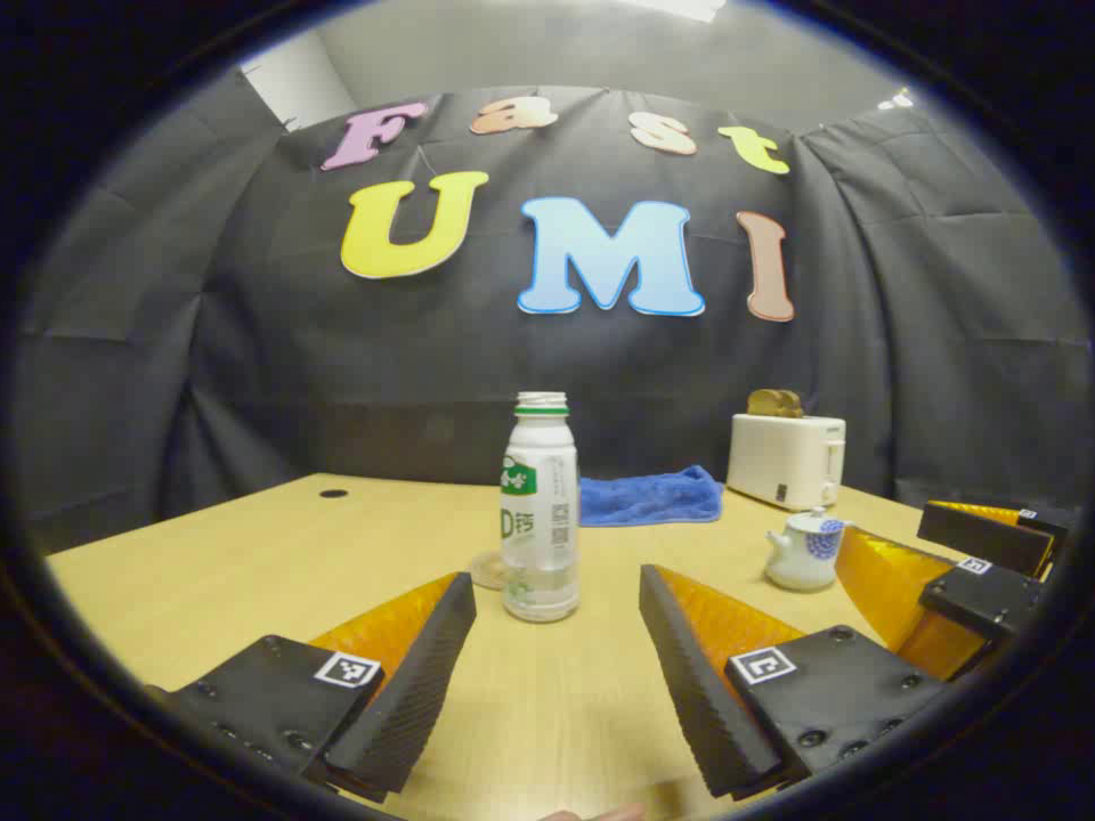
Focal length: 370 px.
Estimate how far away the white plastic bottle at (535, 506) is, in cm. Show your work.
True size ≈ 5.8 cm
Edges: (501, 506), (578, 506)
Size in the image = 578 - 501 = 77 px
Depth = focal length × true size / size in the image = 370 × 5.8 / 77 = 27.9 cm
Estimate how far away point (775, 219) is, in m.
0.695
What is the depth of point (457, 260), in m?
0.677
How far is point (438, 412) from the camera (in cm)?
70.4
